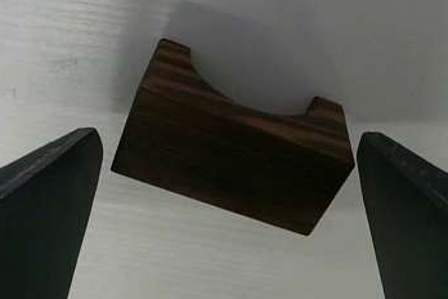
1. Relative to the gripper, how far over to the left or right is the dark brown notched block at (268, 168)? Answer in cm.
Right by 1.1 centimeters.
